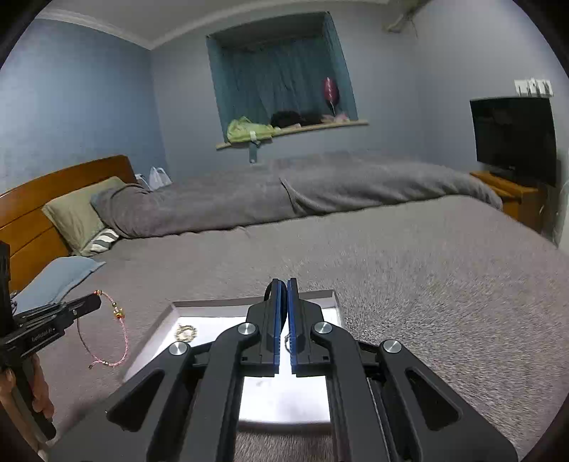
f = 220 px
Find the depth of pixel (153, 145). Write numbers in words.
One thousand nine hundred forty-one millimetres.
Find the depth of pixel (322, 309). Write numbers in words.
Three hundred eight millimetres.
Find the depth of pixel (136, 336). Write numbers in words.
Three hundred fourteen millimetres.
